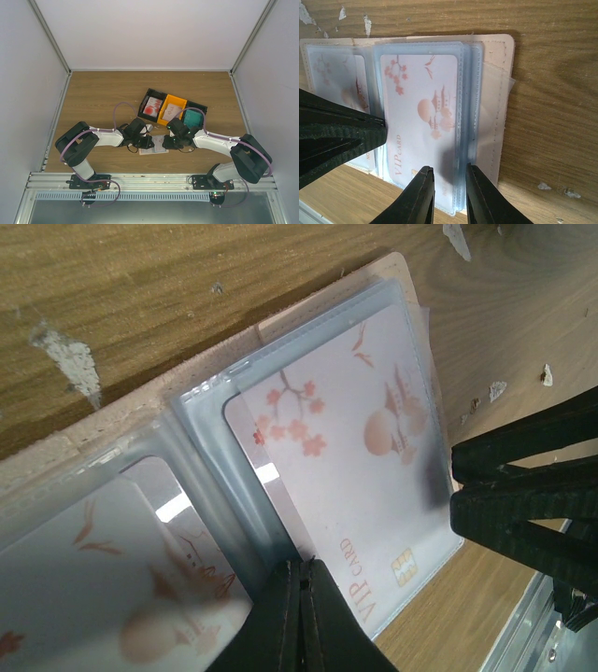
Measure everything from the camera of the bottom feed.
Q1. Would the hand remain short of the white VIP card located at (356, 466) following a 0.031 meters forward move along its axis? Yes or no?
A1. no

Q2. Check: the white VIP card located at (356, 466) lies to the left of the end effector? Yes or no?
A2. no

